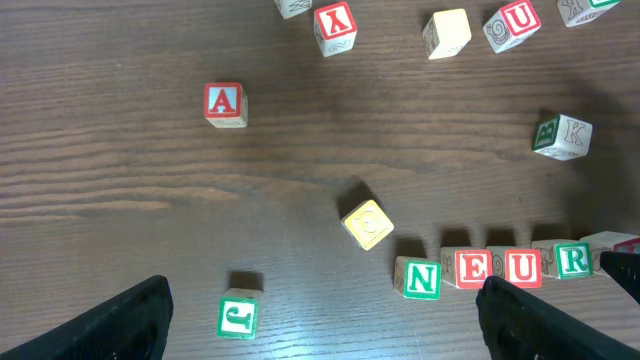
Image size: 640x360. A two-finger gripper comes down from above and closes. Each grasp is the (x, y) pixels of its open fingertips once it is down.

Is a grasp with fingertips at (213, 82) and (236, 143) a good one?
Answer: Yes

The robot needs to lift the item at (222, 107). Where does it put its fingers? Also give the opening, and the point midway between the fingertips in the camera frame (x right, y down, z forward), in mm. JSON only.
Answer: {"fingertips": [[200, 111], [260, 110]], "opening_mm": 52, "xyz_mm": [-82, -62, 288]}

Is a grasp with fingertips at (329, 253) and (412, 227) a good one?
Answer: Yes

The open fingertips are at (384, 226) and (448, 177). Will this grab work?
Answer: No

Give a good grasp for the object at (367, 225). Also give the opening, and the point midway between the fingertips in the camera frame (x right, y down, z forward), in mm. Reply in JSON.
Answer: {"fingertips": [[340, 243], [386, 204]], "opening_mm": 53, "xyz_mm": [36, 38, 283]}

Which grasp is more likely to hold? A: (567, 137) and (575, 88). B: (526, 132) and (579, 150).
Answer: B

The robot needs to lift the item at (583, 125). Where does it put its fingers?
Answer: [[540, 178], [564, 105]]

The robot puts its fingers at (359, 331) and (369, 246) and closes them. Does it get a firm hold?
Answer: No

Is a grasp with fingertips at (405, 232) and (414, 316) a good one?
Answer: Yes

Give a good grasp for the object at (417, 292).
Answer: [[403, 322], [422, 229]]

